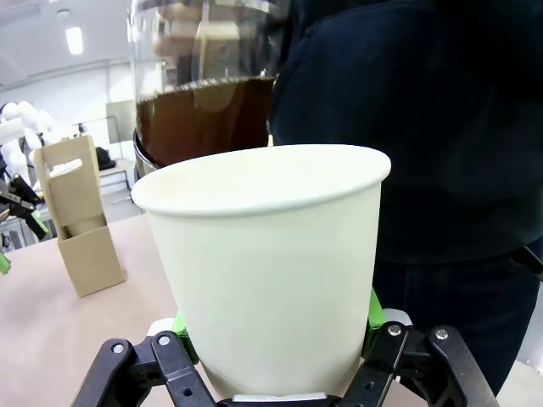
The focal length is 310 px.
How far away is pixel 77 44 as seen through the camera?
11.472 feet

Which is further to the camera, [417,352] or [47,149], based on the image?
[47,149]

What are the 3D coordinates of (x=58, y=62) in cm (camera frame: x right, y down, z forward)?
(-368.2, -256.6, 400.4)

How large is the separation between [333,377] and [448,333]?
4.3cm

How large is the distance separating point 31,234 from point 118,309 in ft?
6.314

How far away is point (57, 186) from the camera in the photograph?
1.355 feet

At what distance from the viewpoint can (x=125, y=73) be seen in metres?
5.217

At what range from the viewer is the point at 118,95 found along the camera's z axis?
17.255 ft

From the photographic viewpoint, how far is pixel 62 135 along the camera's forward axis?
170.0cm

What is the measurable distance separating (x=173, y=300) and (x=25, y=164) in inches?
77.64

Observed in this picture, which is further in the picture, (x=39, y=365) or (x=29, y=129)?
(x=29, y=129)

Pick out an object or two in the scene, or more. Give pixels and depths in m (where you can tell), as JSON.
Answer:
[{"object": "cup", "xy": [271, 264], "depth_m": 0.069}, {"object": "dark brown drink", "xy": [204, 109]}]

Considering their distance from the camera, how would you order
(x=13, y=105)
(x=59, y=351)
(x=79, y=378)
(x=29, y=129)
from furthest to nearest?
(x=29, y=129) → (x=13, y=105) → (x=59, y=351) → (x=79, y=378)

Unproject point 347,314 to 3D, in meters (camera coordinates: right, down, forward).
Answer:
(0.022, 0.030, 0.085)

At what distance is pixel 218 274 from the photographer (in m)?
0.072

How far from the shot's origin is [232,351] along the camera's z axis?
85mm

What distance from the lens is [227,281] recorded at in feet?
0.239
